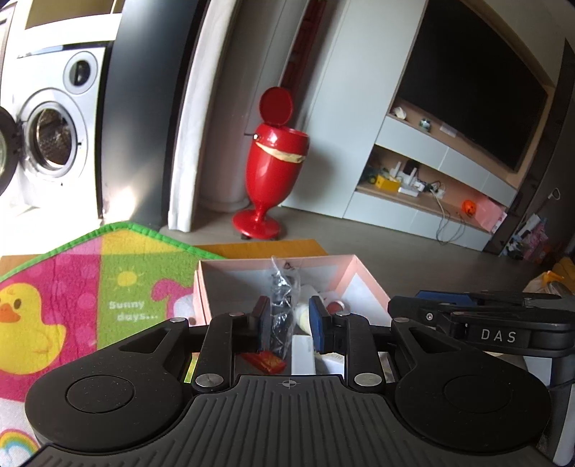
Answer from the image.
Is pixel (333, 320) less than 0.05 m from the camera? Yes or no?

No

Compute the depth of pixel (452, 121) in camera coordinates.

About 1.52 m from the camera.

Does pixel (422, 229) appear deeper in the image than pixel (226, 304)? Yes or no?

Yes

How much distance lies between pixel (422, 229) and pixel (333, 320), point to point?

~2.16 m

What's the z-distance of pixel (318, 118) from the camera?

About 1.42 m.

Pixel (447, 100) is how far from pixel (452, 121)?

About 0.16 m, straight-line.

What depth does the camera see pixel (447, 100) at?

I'd say 1.42 m.

